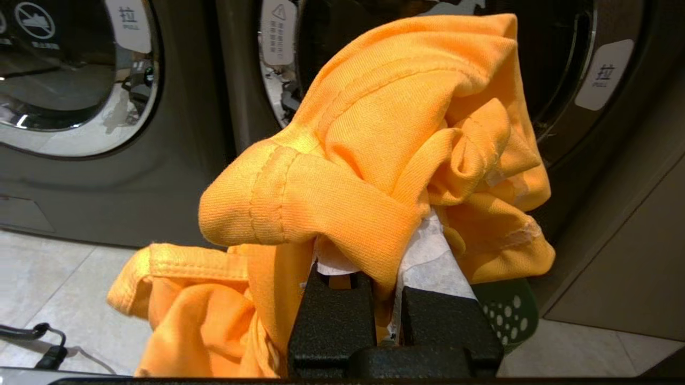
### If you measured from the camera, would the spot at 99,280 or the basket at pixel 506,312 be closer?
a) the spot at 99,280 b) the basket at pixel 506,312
b) the basket at pixel 506,312

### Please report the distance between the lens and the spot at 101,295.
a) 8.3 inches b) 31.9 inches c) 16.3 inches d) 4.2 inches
b) 31.9 inches

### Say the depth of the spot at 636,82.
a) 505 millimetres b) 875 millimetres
a) 505 millimetres

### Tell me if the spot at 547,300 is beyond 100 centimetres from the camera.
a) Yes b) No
b) No

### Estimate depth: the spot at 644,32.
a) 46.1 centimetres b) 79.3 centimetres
a) 46.1 centimetres

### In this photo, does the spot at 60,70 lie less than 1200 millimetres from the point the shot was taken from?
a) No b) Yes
b) Yes

